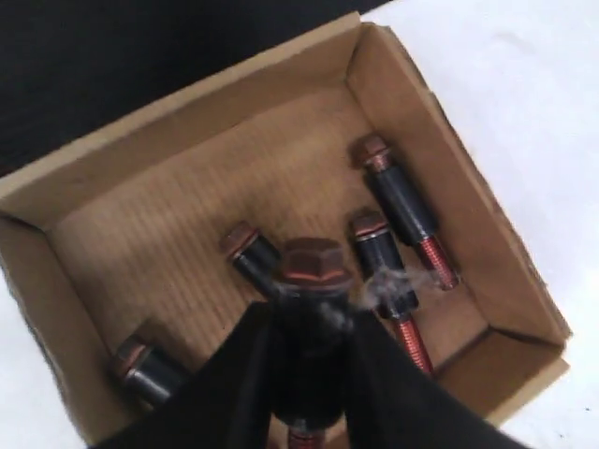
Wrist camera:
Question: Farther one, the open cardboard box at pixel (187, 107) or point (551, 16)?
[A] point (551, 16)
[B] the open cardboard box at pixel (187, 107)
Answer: A

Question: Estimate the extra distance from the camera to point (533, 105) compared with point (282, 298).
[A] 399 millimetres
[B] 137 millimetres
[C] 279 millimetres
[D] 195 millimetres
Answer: B

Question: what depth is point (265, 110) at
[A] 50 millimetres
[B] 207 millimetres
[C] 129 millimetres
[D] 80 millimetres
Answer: B

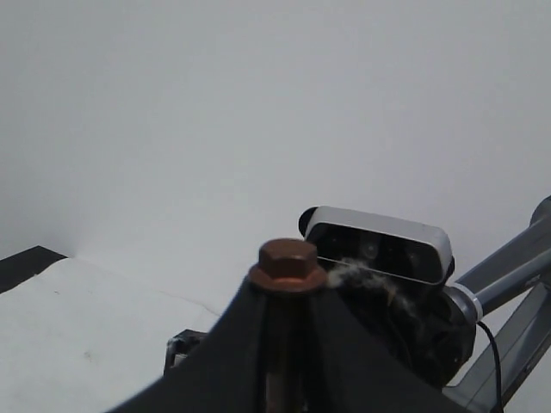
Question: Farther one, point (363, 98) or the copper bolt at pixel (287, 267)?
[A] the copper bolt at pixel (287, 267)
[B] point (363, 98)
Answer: B

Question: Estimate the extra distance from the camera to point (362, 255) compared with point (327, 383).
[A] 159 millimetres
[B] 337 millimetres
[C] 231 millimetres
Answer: A

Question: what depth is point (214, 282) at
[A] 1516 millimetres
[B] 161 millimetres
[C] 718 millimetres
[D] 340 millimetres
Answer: C

